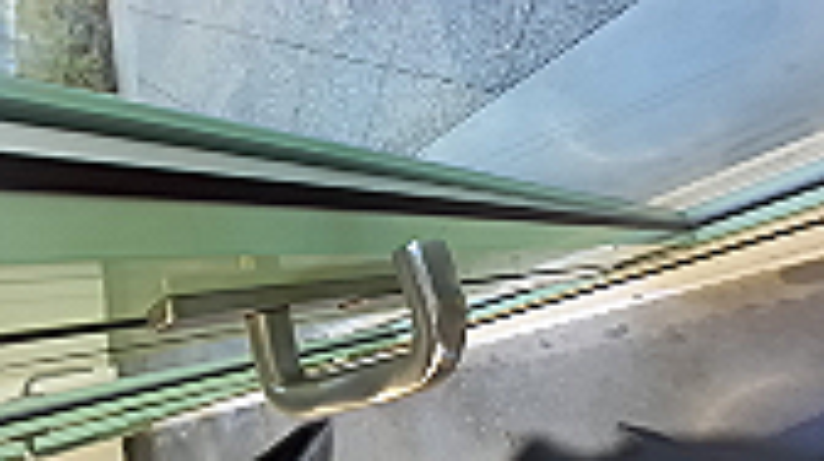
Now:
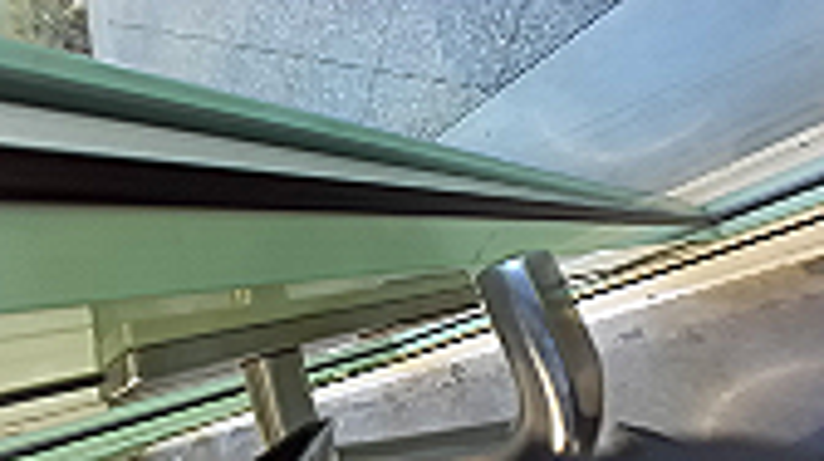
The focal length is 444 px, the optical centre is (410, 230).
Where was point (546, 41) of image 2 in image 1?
[551, 46]
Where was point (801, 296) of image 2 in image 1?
[777, 302]
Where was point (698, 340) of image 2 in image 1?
[680, 340]
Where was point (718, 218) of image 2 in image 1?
[694, 223]
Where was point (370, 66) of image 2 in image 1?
[380, 63]
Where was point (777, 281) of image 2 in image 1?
[755, 287]
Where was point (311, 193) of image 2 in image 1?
[302, 186]
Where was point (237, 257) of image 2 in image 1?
[248, 229]
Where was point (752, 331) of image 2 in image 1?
[731, 332]
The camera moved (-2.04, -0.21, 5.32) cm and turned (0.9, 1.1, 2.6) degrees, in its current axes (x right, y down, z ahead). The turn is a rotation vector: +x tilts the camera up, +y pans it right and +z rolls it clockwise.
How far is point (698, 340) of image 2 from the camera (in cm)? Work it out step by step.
In image 1: (680, 340)
Lens distortion: small
With the camera's turn undone = (680, 340) rotated by (-0.9, -1.1, -2.6) degrees = (674, 334)
Parallax in x = 674 − 698 = -24 px
Pixels from centre = 674 − 410 = 264 px
Depth = (focal length × move right − pixels from centre × move ahead) ÷ parallax = (444 × (-2.04) − 264 × 5.32) ÷ (-24) = (-905.76 − 1404.48) ÷ (-24) = -2310.24 ÷ (-24) = 96.3 cm
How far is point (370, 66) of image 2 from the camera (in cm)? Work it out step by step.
In image 1: (380, 63)
Lens distortion: small
With the camera's turn undone = (380, 63) rotated by (-0.9, -1.1, -2.6) degrees = (364, 72)
Parallax in x = 364 − 370 = -6 px, too small to triangulate
Depth ≈ 115.8 cm
